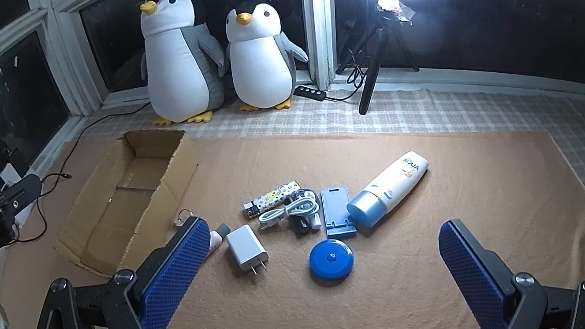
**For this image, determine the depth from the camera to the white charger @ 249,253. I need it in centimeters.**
Looks like 27.9 centimeters.

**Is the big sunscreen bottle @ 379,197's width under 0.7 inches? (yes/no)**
no

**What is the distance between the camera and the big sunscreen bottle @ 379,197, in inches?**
That's 12.6 inches.

